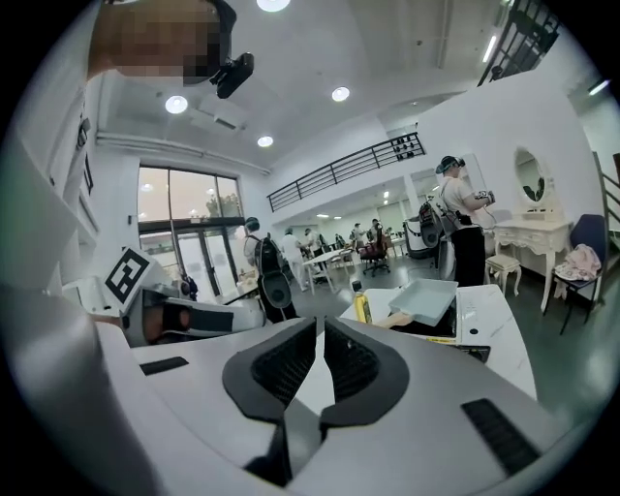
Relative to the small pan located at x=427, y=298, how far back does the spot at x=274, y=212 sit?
approx. 548 centimeters
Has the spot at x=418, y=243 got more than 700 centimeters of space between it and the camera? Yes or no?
no
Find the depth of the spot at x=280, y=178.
approx. 554 centimeters
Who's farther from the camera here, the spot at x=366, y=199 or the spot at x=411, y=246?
the spot at x=366, y=199
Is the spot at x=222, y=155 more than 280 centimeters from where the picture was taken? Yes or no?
yes
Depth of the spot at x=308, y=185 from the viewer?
approx. 513 centimeters
